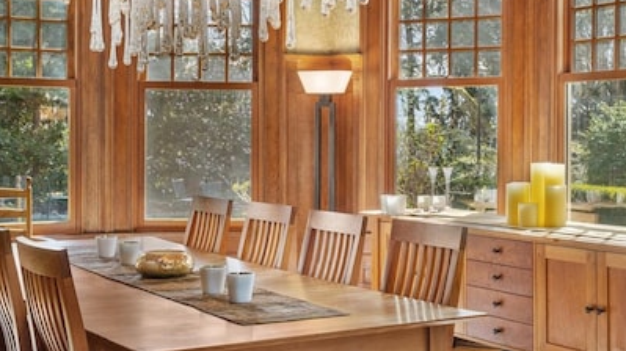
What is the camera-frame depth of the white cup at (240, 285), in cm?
314.1
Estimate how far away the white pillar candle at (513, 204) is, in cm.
524.2
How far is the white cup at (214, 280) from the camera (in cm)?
329.1
